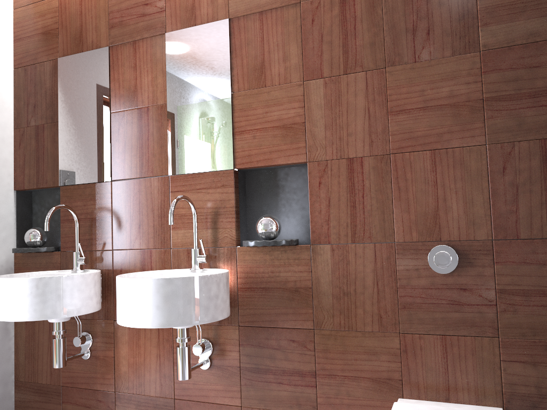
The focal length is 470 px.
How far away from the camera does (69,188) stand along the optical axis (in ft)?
7.48

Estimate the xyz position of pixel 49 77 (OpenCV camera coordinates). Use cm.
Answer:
(-111, -63, 236)

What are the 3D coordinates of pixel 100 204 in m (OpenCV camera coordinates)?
(-0.81, 0.00, 2.20)

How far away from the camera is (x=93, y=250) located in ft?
7.24

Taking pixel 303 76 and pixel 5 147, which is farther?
pixel 5 147

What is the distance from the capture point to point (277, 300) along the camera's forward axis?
185 cm

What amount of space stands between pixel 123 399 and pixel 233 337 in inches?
25.0

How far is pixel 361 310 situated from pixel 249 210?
642mm

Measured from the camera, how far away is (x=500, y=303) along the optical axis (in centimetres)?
154

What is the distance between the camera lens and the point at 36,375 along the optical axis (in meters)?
2.31

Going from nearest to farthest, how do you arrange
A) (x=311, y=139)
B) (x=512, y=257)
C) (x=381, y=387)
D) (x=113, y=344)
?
1. (x=512, y=257)
2. (x=381, y=387)
3. (x=311, y=139)
4. (x=113, y=344)

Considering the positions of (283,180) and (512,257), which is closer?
(512,257)

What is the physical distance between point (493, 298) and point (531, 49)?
819 mm

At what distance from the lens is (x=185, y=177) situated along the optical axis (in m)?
2.03

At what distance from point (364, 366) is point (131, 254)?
111 cm

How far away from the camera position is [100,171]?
221 cm

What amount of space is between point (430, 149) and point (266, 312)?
87 centimetres

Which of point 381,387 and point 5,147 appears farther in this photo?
point 5,147

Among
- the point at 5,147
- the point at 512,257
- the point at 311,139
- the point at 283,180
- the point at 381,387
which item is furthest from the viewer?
the point at 5,147

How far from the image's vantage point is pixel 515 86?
1.55 metres

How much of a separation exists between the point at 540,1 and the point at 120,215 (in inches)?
71.8

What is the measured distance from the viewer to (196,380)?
1.97 m

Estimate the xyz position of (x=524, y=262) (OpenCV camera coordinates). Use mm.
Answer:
(804, 184, 1519)
